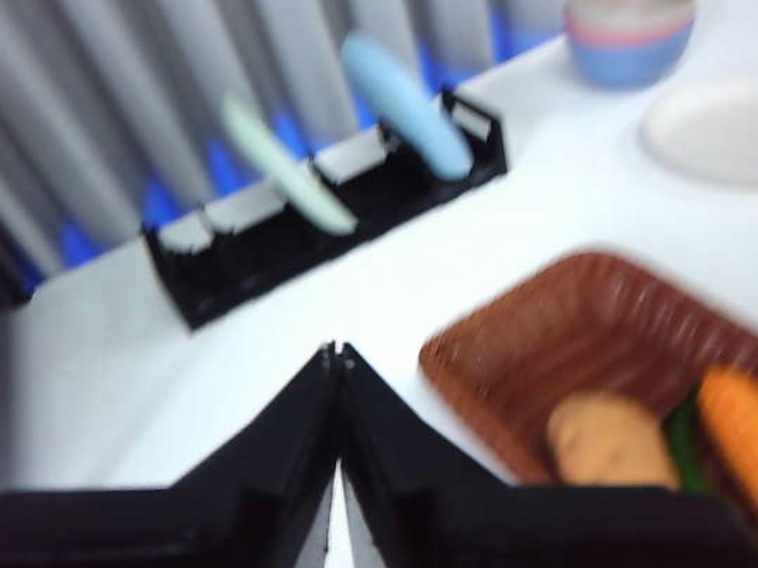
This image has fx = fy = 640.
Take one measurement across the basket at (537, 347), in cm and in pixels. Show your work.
Physical size ≈ 19.8 cm
Edges: (453, 411), (711, 307)
Apparent size = √((711 − 453)² + (411 − 307)²) = 278 px
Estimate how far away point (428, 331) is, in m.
0.592
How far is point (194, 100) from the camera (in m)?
0.825
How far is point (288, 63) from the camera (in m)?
0.839
